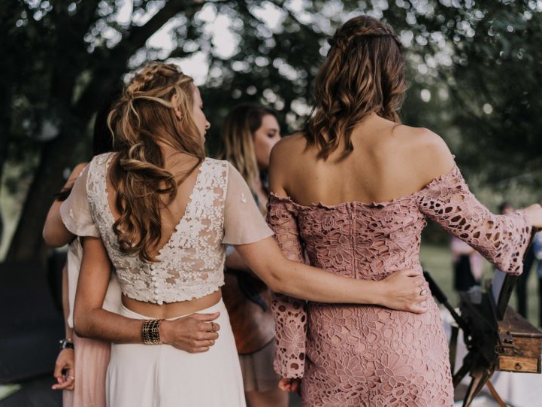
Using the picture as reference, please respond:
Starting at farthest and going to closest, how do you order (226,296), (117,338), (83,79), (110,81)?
1. (83,79)
2. (110,81)
3. (226,296)
4. (117,338)

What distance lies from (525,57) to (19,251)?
5.42 m

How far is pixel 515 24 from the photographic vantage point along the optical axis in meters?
3.04

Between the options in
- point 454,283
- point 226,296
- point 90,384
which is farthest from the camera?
point 454,283

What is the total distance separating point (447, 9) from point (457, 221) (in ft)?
8.25

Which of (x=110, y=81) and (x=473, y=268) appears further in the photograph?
(x=473, y=268)

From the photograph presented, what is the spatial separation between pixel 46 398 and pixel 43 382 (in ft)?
1.20

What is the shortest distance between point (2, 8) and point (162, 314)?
2263mm

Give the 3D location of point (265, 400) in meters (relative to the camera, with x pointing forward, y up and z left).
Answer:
(2.49, -0.88, 0.02)

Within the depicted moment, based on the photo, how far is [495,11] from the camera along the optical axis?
3.25 meters

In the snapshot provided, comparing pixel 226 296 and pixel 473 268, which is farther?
pixel 473 268

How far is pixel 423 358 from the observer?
66.9 inches

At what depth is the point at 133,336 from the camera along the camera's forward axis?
168 cm

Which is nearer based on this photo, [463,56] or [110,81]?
[463,56]

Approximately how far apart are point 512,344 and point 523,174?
1517 cm

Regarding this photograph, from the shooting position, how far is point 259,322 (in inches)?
98.9

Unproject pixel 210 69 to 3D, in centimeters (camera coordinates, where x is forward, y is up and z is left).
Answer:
(581, 139, 63)

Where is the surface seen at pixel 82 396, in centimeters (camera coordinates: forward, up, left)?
(203, -70, 69)

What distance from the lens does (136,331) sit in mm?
1677

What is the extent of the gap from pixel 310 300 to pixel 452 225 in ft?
1.63

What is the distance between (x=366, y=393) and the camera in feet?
5.74

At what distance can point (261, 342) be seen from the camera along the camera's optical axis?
2494 mm

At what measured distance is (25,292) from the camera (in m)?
5.81
